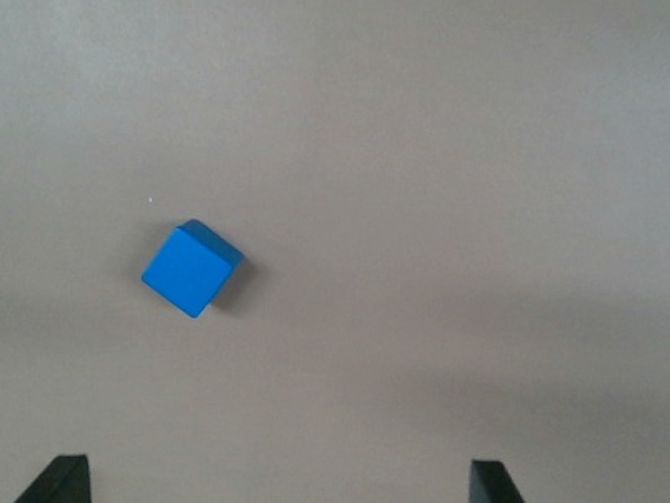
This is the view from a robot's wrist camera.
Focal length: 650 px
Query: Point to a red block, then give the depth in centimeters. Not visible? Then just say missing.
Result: missing
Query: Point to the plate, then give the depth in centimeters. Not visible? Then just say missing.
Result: missing
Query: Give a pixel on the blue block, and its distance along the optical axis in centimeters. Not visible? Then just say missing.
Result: [192, 272], 46 cm
